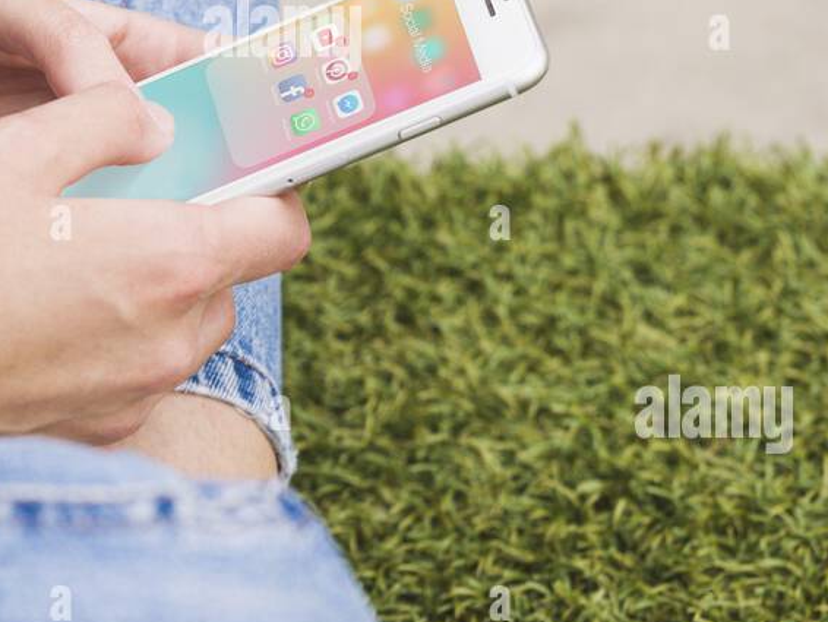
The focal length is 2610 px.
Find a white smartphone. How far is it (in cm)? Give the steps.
Position in the image: (340, 82)
Opposite edges: (66, 193), (527, 3)
Size in the image = √((527 - 66)² + (193 - 3)²) = 499 px
True size ≈ 11.6 cm
Depth = focal length · true size / size in the image = 2610 · 11.6 / 499 = 60.7 cm
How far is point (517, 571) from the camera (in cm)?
76.5
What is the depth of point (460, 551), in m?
0.77
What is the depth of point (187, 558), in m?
0.46
